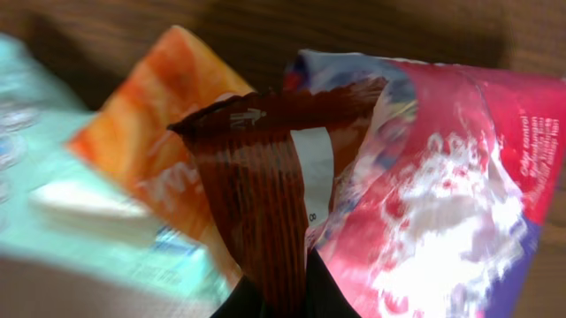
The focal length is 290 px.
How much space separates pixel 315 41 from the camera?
0.466ft

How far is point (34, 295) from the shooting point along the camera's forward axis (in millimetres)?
143

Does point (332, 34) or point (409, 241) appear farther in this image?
point (332, 34)

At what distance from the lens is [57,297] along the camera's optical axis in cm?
14.5

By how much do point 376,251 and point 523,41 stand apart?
0.525 ft

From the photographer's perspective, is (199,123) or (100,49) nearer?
(199,123)

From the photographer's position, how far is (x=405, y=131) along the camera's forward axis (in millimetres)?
92

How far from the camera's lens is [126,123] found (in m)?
0.11

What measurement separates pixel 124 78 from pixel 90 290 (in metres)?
0.11

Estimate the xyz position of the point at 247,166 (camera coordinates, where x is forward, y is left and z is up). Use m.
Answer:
(0.067, 0.009, -0.002)

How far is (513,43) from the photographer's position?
16.3 cm

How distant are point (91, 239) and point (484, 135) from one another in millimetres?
153

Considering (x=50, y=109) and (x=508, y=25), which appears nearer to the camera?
(x=50, y=109)

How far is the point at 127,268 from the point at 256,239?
8.7cm

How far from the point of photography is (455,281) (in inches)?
4.12

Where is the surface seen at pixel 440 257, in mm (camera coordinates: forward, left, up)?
(101, -55, -35)

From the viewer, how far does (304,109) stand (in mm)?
76

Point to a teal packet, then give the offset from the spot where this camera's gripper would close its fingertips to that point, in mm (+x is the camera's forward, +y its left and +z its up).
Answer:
[26, 177], offset (13, 98, 27)
